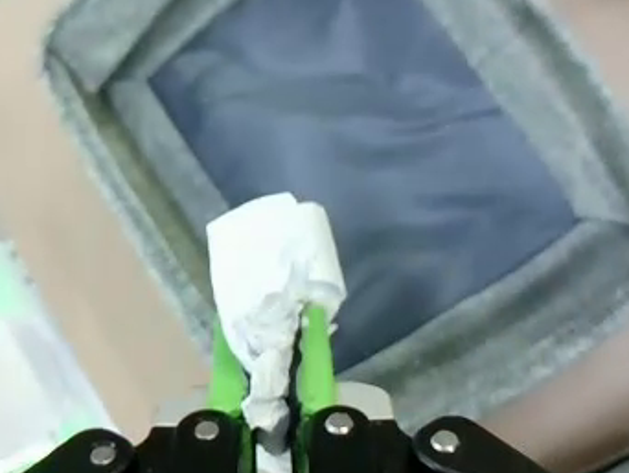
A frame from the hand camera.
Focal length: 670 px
estimated depth of pixel (x=223, y=317):
13.8 cm
distance from camera to pixel (x=236, y=10):
37.6 cm
pixel (x=471, y=188) camera distance:
35.1 cm
depth at pixel (x=81, y=451):
10.1 cm
